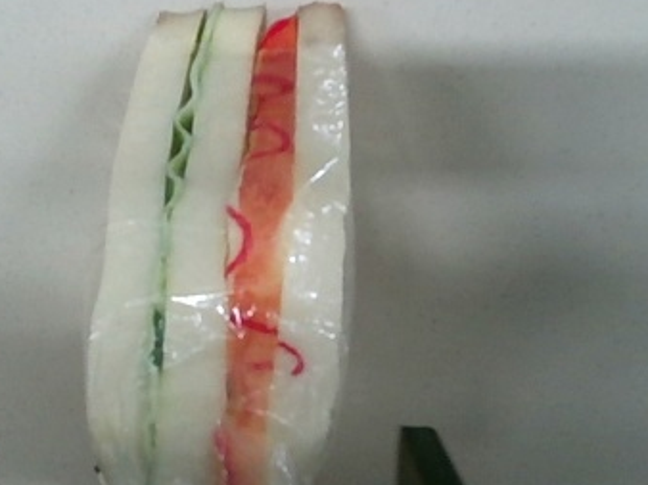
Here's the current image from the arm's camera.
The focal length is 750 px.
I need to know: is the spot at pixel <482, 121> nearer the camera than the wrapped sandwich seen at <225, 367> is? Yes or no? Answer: no
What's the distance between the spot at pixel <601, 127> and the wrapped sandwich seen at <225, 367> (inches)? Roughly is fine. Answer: The estimated distance from the wrapped sandwich seen at <225, 367> to the spot at pixel <601, 127> is 5 inches.
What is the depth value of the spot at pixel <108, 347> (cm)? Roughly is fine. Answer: From the lens, the spot at pixel <108, 347> is about 13 centimeters away.
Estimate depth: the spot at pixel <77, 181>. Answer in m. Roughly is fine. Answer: From the lens, the spot at pixel <77, 181> is about 0.19 meters away.
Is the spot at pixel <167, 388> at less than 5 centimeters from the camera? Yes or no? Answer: no
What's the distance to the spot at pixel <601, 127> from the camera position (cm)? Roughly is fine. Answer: The distance between the lens and the spot at pixel <601, 127> is 19 centimeters.
